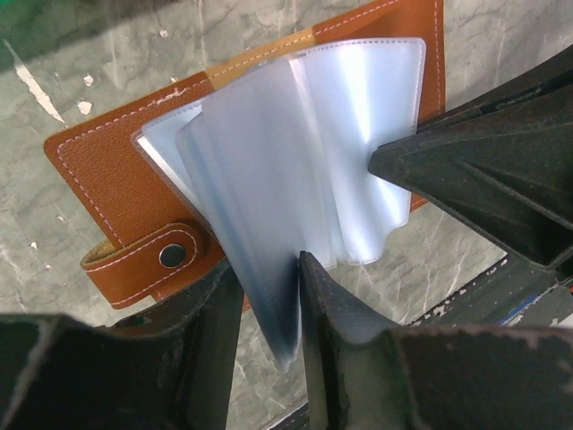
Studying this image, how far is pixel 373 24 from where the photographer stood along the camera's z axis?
0.142 meters

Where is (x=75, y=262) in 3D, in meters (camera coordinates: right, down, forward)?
(-0.079, 0.017, 0.131)

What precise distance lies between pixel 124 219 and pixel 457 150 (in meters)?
0.124

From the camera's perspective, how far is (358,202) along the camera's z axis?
0.515ft

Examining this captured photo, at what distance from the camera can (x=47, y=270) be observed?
128 millimetres

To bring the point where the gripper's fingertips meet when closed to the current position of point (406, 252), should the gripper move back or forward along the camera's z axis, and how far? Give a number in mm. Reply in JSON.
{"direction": "forward", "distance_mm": 55}

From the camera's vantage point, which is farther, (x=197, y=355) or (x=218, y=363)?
(x=218, y=363)

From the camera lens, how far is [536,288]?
11.04 inches

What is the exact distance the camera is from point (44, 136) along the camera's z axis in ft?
0.370

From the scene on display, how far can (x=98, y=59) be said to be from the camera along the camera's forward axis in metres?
0.111

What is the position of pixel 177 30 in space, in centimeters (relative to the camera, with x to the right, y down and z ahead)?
(-3.6, -6.3, 11.7)

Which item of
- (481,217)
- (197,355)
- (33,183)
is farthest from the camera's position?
(481,217)

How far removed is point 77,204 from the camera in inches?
4.88

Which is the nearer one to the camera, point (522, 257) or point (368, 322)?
point (368, 322)

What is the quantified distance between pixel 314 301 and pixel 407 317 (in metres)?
0.161

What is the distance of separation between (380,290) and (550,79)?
0.435ft

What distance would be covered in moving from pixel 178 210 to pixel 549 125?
0.126 metres

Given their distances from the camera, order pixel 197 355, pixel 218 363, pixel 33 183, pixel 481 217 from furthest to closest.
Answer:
pixel 481 217
pixel 33 183
pixel 218 363
pixel 197 355

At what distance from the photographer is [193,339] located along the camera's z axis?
65 mm

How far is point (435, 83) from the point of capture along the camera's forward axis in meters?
0.161

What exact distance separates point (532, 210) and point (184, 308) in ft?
0.423

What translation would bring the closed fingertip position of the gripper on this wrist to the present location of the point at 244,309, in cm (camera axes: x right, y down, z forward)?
(-2.1, 2.5, 1.9)

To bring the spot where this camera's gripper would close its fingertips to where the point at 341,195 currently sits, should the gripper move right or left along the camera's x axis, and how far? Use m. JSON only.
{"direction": "right", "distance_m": 0.023}

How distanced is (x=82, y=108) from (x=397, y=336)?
4.78 inches

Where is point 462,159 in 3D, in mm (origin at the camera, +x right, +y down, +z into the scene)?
(65, -22, 129)

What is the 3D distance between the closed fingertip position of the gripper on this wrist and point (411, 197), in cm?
7.7

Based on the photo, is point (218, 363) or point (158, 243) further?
point (158, 243)
